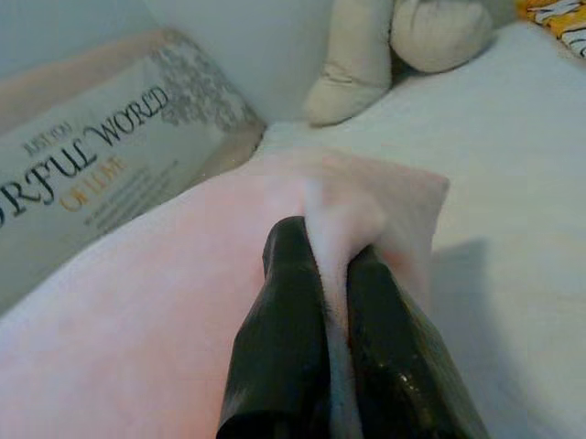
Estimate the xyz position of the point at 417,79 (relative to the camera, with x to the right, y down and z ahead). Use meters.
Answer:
(0.319, -0.355, 0.948)

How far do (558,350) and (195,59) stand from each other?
1.237 m

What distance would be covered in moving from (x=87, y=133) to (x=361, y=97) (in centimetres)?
66.4

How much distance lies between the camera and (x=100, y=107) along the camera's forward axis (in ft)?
2.993

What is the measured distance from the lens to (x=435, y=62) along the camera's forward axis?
87.5cm

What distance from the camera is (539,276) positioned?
34.3 centimetres

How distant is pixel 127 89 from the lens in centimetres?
98.9

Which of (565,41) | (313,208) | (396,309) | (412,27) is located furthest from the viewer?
(412,27)

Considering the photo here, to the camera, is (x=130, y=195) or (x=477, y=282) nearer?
(x=477, y=282)

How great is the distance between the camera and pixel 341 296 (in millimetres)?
69

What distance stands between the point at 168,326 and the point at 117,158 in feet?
2.937

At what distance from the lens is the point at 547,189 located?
0.426 meters

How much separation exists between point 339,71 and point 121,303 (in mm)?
959

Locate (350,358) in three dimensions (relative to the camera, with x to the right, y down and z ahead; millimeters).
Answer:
(10, 23, 62)

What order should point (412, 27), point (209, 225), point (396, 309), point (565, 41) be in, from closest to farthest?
point (396, 309)
point (209, 225)
point (565, 41)
point (412, 27)

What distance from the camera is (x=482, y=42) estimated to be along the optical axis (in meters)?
0.842

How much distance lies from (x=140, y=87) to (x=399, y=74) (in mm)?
703

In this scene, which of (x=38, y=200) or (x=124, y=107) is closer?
(x=38, y=200)

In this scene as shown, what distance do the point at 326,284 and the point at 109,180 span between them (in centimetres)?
90.0

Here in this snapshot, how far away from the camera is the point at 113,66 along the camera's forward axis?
98.5 centimetres

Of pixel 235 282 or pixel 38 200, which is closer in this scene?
pixel 235 282

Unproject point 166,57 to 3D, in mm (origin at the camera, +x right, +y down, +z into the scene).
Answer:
(-380, -491, 1135)

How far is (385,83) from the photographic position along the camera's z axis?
965 millimetres
